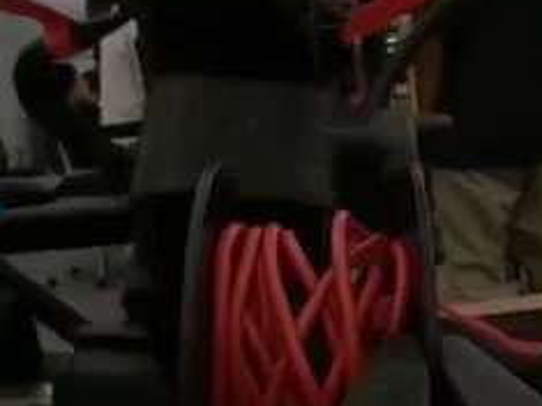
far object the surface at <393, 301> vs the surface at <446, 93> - the surface at <446, 93>
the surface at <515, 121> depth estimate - 154.7 centimetres
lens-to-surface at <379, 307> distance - 11.4 centimetres
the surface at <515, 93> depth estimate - 154.2 centimetres
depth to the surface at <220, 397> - 11.3 centimetres
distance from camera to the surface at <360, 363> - 10.9 centimetres
